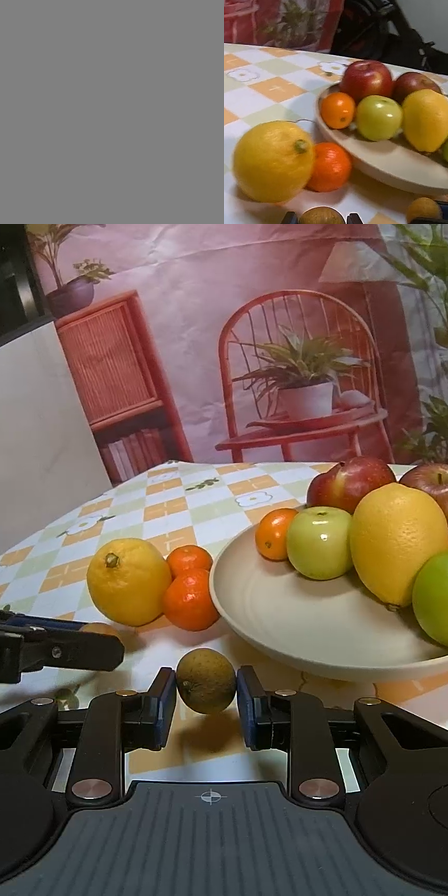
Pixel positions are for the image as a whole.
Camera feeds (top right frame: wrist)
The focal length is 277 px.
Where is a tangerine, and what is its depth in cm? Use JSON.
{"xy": [330, 166], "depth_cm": 19.4}
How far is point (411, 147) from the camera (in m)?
0.283
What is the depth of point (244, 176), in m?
0.156
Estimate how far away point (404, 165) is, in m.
0.256
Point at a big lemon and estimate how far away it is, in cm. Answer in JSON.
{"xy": [272, 161], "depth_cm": 15.1}
